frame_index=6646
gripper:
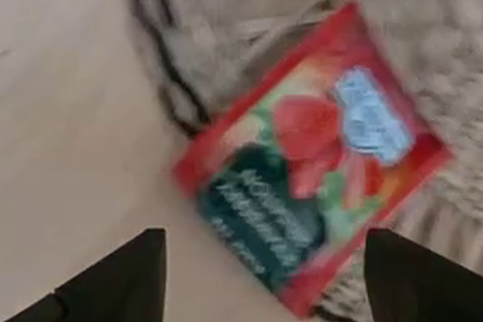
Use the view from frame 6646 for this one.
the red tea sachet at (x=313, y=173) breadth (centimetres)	7.2
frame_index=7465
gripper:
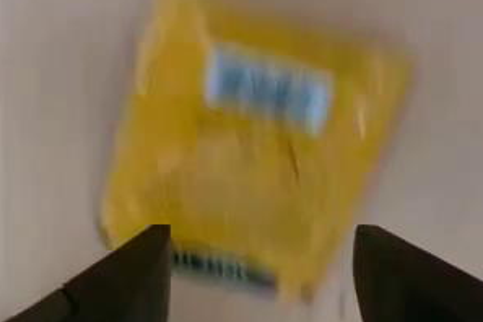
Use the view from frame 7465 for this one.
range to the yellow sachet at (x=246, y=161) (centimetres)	14.3
